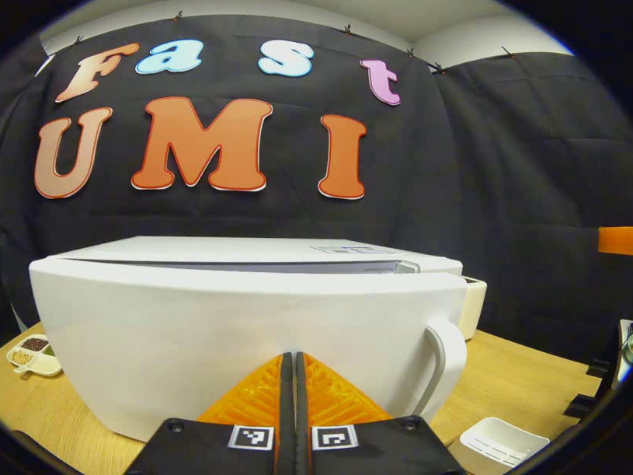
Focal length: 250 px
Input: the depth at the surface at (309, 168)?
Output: Around 68.4 centimeters
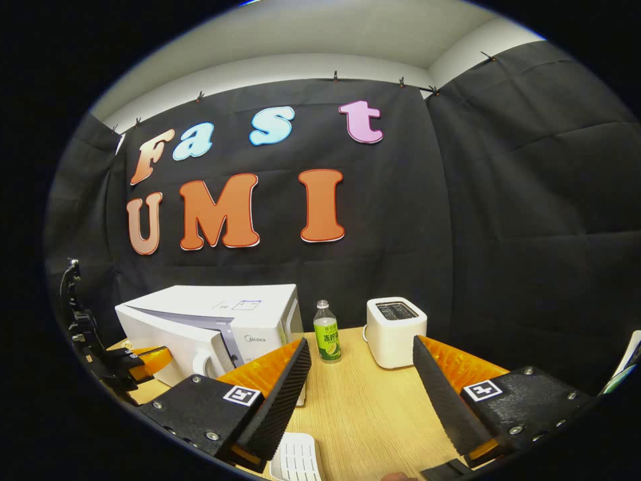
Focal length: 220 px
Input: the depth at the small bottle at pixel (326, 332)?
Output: Around 49.2 centimeters
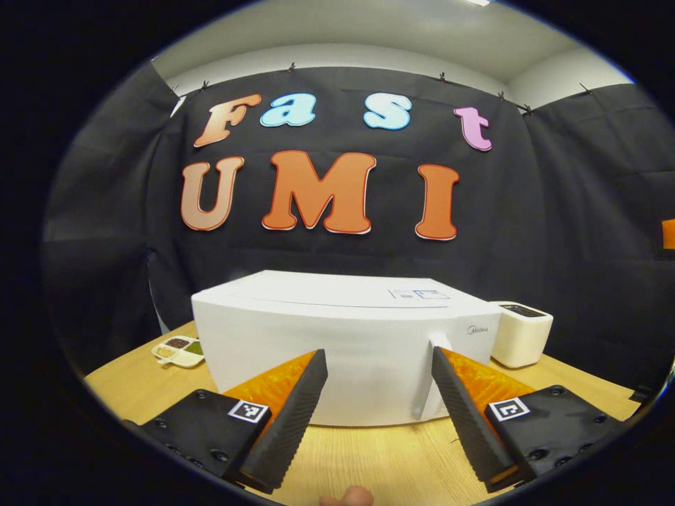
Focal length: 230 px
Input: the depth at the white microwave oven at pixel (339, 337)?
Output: Around 23.0 centimeters
